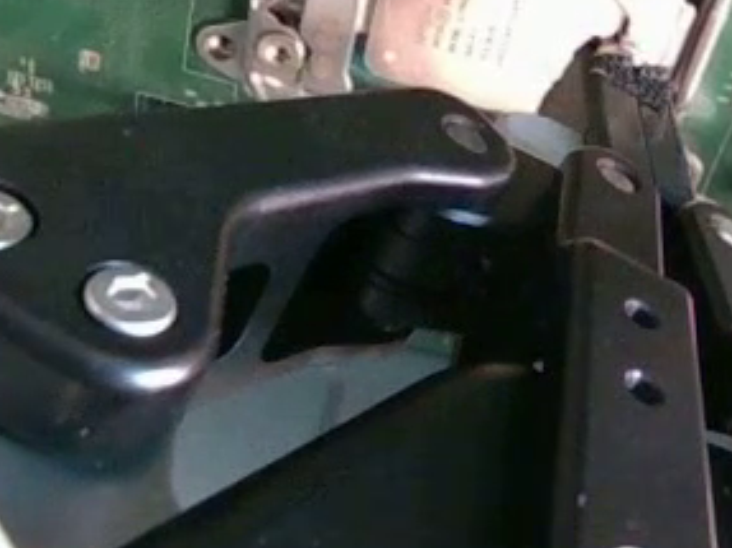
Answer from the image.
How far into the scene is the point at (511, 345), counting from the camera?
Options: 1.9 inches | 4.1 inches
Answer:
4.1 inches
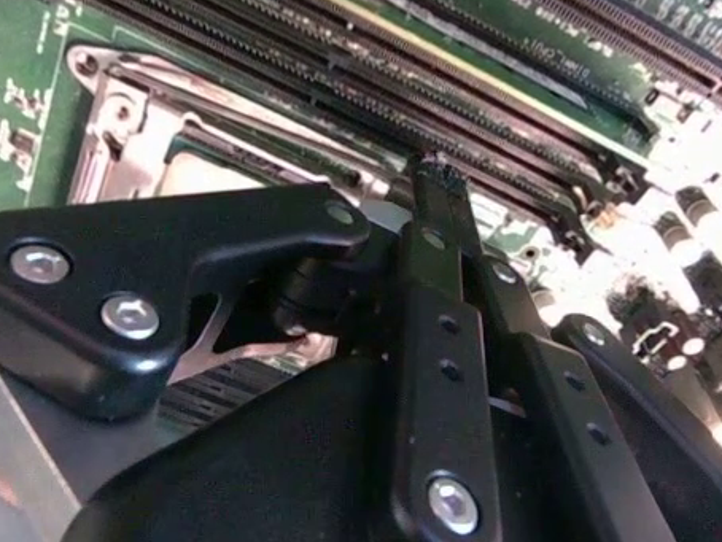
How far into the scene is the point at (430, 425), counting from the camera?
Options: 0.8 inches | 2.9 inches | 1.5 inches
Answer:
2.9 inches
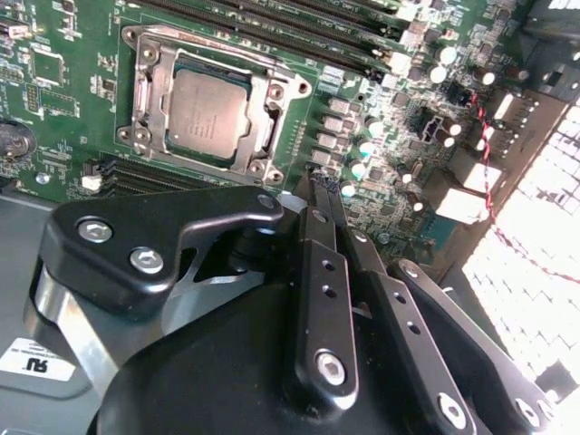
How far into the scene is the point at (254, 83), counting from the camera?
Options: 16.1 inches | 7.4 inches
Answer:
7.4 inches
